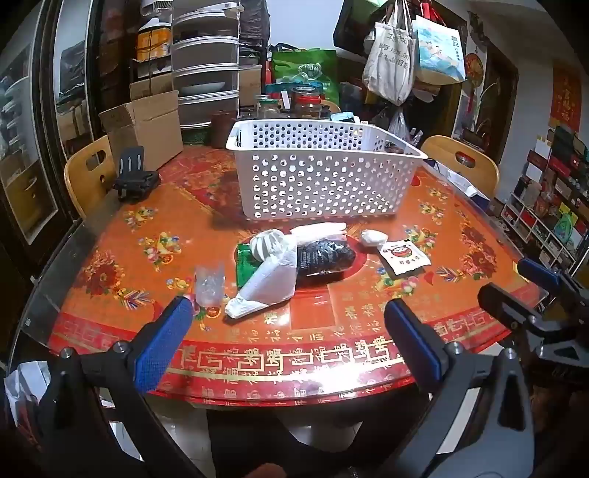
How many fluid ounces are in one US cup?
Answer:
8 fluid ounces
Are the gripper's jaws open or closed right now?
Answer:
The jaws with blue pads are open.
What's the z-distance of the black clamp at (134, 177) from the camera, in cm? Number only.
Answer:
37.9
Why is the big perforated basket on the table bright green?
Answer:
It isn't green; it's white.
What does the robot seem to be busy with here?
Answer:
Sorting or tidying items on a table
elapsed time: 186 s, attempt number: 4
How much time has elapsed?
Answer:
186 s
